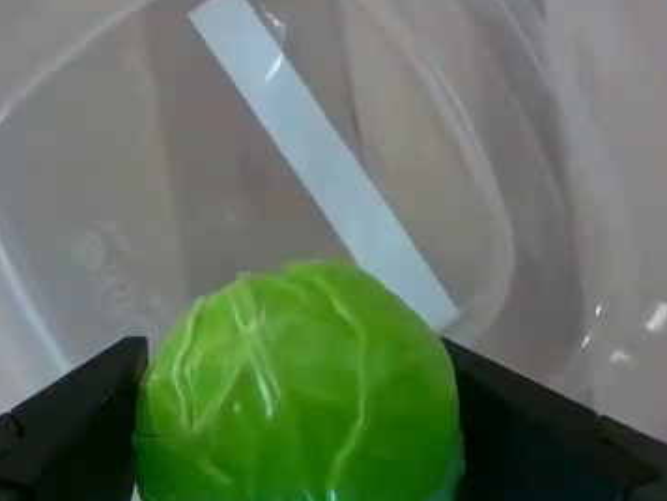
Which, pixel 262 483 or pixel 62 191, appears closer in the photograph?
pixel 262 483

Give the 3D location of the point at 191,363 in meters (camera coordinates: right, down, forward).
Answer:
(-0.020, 0.016, 0.085)

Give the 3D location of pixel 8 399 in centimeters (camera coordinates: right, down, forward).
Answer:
(-7.7, 3.5, 13.3)

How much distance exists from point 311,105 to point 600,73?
6.3 cm

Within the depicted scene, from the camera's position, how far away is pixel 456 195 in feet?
0.461

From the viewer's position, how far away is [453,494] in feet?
0.301

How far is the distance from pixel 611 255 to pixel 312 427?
0.093 metres

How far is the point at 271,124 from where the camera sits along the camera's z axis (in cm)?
13.6

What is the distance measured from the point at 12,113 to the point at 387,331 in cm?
10.2

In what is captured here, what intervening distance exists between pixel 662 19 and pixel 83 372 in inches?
5.46

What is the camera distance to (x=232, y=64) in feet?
0.442

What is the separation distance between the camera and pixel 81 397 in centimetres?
7.5

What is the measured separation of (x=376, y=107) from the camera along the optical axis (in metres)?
0.138

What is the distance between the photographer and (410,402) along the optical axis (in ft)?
0.279

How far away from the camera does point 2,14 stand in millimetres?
130

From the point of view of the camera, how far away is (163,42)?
0.133 metres

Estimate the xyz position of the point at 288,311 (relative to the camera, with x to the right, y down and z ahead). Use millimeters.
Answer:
(-7, 9, 86)

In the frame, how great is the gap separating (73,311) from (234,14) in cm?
7.7

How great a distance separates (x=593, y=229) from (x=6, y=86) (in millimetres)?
137

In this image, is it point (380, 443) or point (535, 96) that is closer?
point (380, 443)

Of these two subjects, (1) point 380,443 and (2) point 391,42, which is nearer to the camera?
(1) point 380,443
